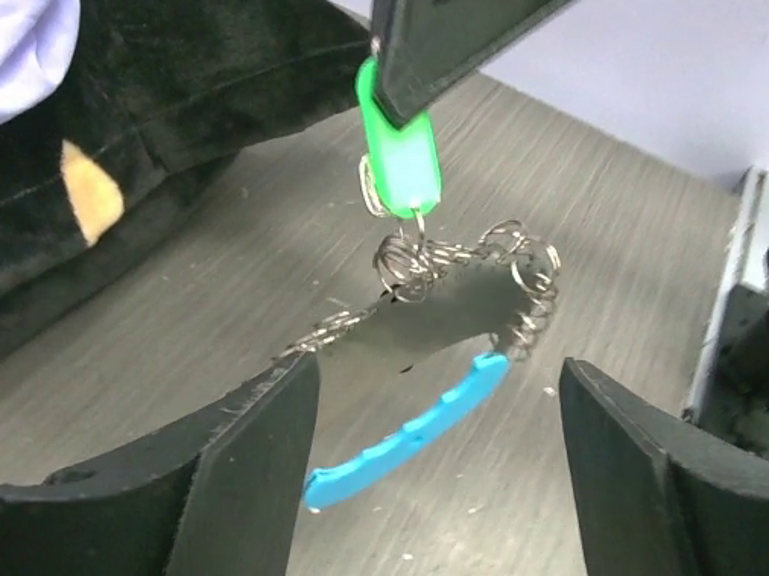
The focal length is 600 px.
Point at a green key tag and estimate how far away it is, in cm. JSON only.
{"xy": [403, 158], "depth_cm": 17.8}
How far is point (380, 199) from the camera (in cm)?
17.9
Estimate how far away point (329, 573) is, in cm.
33.5
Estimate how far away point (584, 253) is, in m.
0.543
